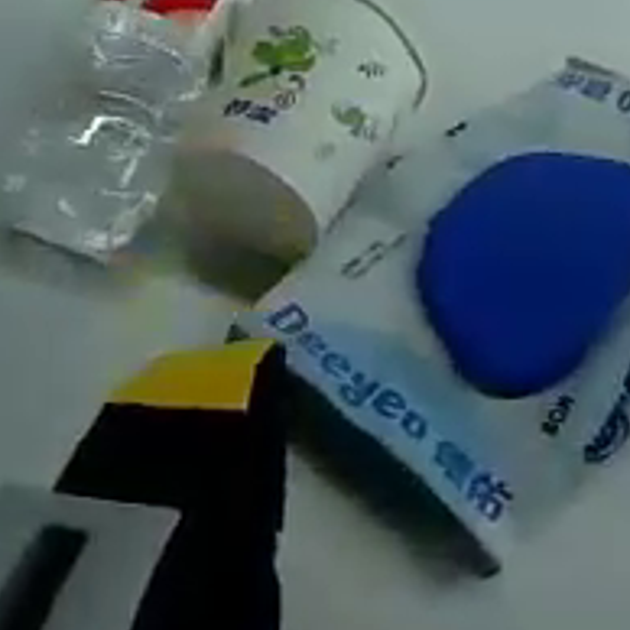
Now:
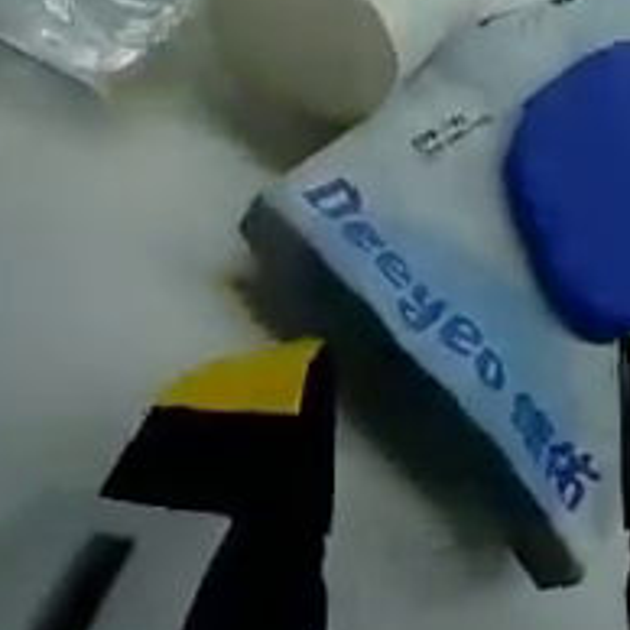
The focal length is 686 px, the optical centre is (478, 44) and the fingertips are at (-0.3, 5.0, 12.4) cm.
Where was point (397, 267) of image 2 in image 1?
[338, 362]
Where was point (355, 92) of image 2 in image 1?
[293, 241]
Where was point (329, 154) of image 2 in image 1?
[281, 287]
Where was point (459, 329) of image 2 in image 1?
[388, 400]
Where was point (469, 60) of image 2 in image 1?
[380, 196]
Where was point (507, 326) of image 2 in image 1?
[426, 393]
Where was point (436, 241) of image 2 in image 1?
[367, 339]
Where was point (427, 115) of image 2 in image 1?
[351, 246]
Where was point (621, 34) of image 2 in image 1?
[508, 150]
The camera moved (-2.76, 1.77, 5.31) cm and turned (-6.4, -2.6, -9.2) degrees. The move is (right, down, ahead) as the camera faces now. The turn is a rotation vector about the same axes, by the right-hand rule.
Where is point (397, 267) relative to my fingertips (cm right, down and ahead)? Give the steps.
Match in image 1: (338, 362)
Lens distortion: too large to triangulate
Depth by eye ~ 13.7 cm
Right of the camera ~ -1.7 cm
Down from the camera ~ 4.7 cm
Offset = (right, down, depth) - fingertips = (-1.7, 4.7, 13.7) - (-0.3, 5.0, 12.4) = (-1.4, -0.3, 1.3) cm
If I closed now, would that point be between the fingertips? maybe
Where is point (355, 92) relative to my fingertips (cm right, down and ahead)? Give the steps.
Match in image 1: (293, 241)
Lens distortion: too large to triangulate
Depth by eye ~ 16.0 cm
Right of the camera = (x - centre x) * depth / focal length = (355 - 478) * 16.0 / 686 = -2.9 cm
Down from the camera = (y - centre y) * depth / focal length = (92 - 44) * 16.0 / 686 = 1.1 cm
Offset = (right, down, depth) - fingertips = (-2.9, 1.1, 16.0) - (-0.3, 5.0, 12.4) = (-2.6, -3.9, 3.6) cm
If I closed now, would that point be between the fingertips? no
